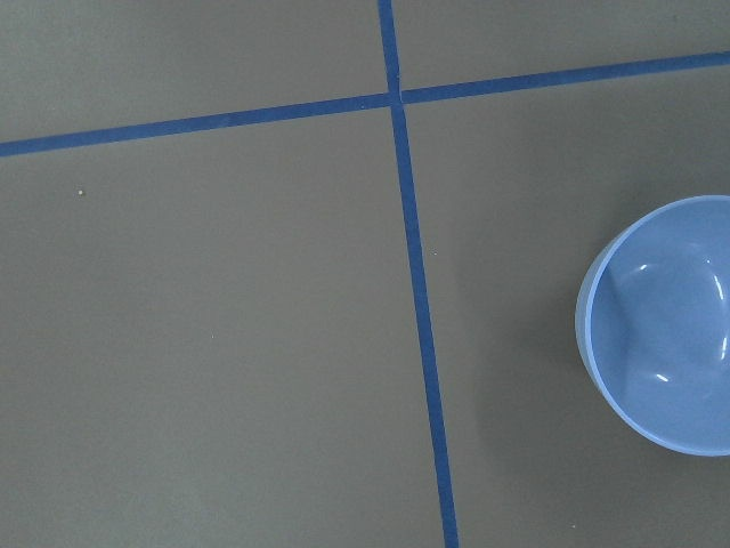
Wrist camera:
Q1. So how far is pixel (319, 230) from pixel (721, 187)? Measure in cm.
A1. 28.8

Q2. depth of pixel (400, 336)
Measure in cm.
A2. 37.9

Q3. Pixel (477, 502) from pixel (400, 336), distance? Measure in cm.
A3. 13.2

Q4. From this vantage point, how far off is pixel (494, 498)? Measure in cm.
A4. 37.9

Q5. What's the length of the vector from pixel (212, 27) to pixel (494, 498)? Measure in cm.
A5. 39.3

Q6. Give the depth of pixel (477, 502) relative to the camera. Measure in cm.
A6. 38.0

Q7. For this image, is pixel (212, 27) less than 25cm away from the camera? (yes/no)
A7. No

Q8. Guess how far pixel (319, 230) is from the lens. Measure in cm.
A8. 38.0

